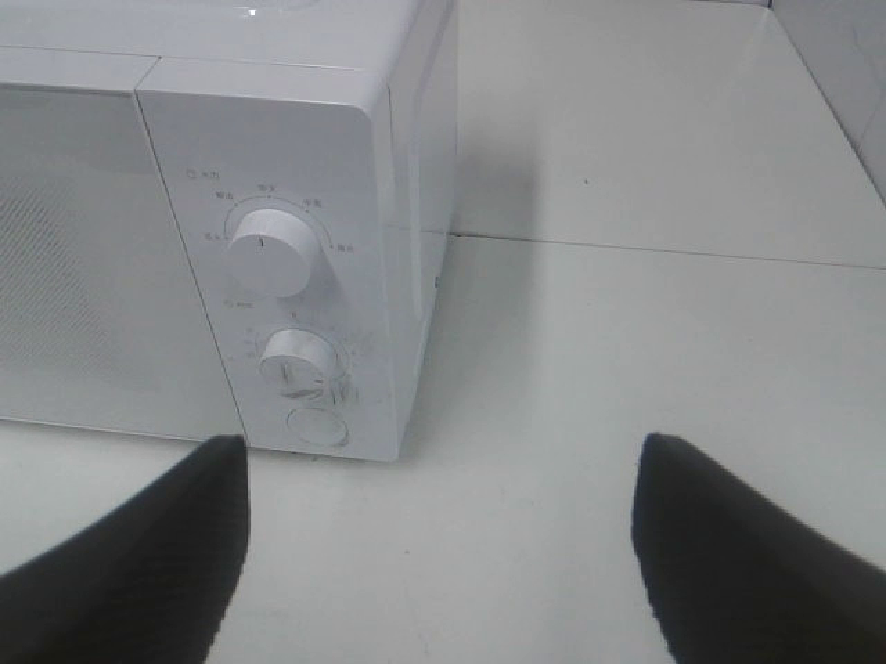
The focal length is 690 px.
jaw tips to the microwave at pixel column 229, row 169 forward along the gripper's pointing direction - 0.193 metres
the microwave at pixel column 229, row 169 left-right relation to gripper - Left
